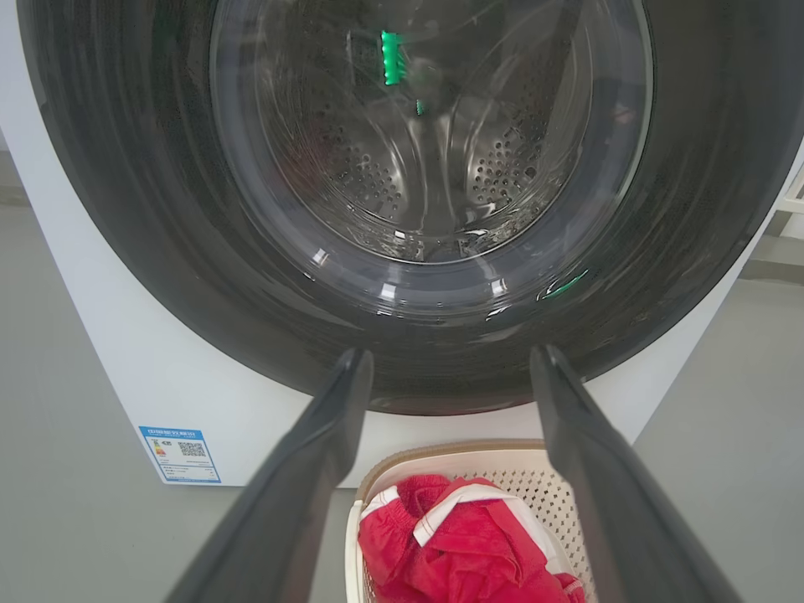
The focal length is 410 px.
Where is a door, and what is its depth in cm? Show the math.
Pixel: (124, 209)
Edges: (85, 207), (770, 207)
Size in the image = 770 - 85 = 685 px
Real size: about 47.2 cm
Distance from the camera = focal length * real size / size in the image = 410 * 47.2 / 685 = 28.3 cm
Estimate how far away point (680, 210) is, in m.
0.300
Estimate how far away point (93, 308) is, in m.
0.345
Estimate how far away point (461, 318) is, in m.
0.373
